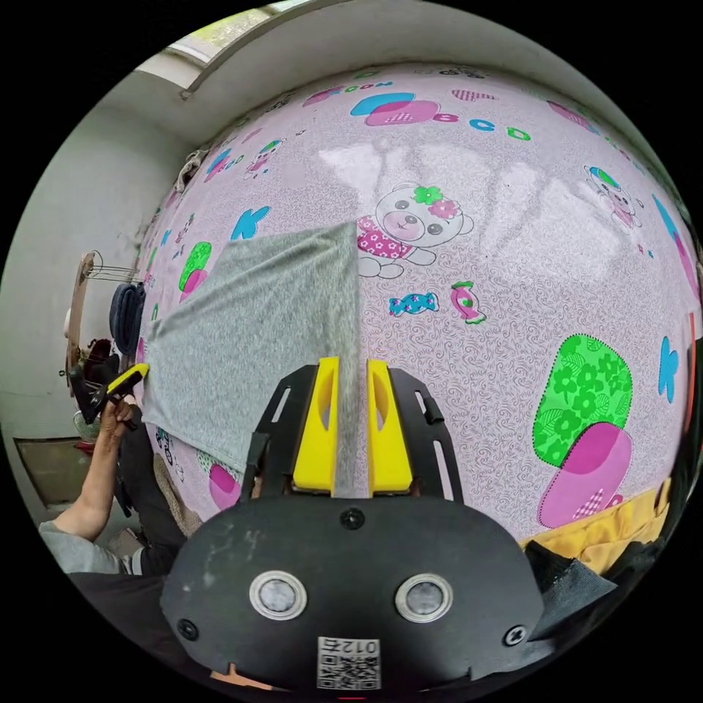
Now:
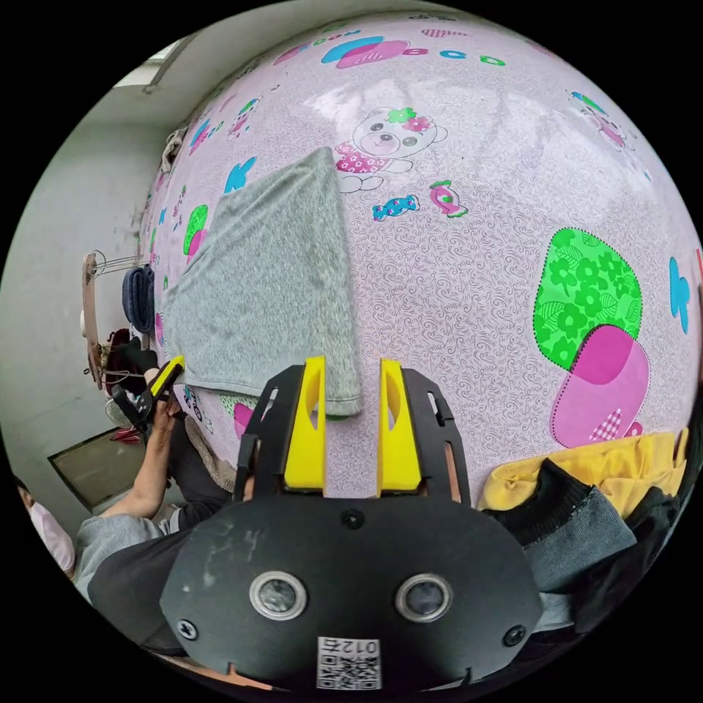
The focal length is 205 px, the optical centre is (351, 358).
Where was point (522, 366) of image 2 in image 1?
[518, 468]
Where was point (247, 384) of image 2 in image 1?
[230, 456]
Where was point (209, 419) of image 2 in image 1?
[181, 467]
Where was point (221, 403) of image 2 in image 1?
[197, 458]
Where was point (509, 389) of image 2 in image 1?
[503, 488]
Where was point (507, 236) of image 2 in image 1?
[520, 346]
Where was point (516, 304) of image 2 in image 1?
[520, 413]
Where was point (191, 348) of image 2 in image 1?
[171, 393]
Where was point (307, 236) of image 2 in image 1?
[318, 320]
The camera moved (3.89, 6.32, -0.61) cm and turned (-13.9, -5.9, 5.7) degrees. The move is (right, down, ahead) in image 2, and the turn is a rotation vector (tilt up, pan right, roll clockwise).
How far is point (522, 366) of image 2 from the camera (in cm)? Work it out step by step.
Match in image 1: (518, 468)
Lens distortion: too large to triangulate
Depth by eye ≈ 20.2 cm
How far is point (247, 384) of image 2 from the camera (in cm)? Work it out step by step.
Match in image 1: (230, 456)
Lens distortion: too large to triangulate
Depth by eye ≈ 38.8 cm
